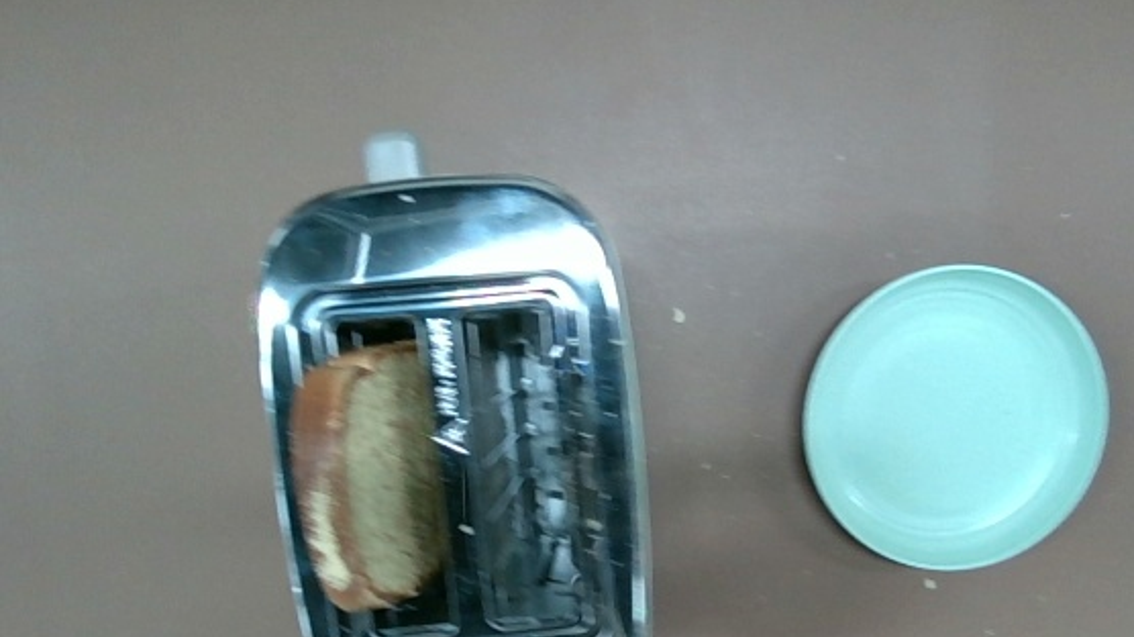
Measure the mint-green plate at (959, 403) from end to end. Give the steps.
Physical size ≈ 20.1 cm
Edges: (804, 417), (1108, 417)
Size in the image = 1108 - 804 = 304 px
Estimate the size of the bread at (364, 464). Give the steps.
Physical size ≈ 10.3 cm
Edges: (352, 351), (381, 607)
Size in the image = √((381 - 352)² + (607 - 351)²) = 258 px
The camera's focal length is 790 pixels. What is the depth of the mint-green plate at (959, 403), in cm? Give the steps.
Depth = focal length · physical size / size in the image = 790 · 20.1 / 304 = 52.2 cm
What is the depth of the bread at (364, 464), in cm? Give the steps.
Depth = focal length · physical size / size in the image = 790 · 10.3 / 258 = 31.5 cm
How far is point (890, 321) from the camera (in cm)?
50.8
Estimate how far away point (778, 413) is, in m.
0.525
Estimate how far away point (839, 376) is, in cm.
51.0
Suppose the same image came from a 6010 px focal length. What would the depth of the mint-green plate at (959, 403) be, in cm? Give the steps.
Depth = focal length · physical size / size in the image = 6010 · 20.1 / 304 = 397.4 cm
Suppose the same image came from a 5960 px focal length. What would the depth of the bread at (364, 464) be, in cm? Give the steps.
Depth = focal length · physical size / size in the image = 5960 · 10.3 / 258 = 237.9 cm
